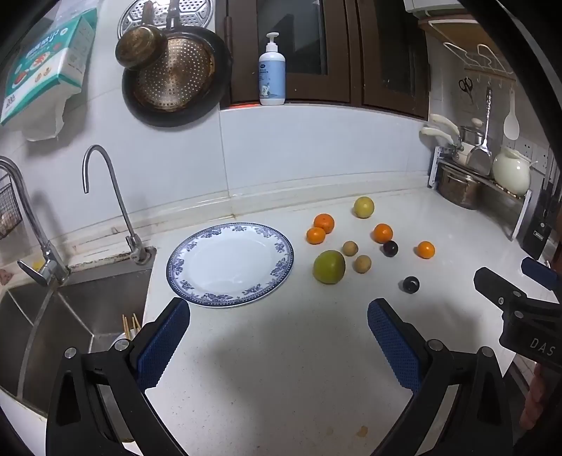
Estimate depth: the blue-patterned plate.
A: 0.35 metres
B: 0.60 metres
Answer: A: 0.35 metres
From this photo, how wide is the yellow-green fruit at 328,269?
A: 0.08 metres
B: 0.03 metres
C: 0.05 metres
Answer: C: 0.05 metres
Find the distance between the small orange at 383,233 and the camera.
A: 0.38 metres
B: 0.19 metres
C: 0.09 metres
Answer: A: 0.38 metres
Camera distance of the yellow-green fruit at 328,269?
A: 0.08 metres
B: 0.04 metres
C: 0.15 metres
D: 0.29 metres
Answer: D: 0.29 metres
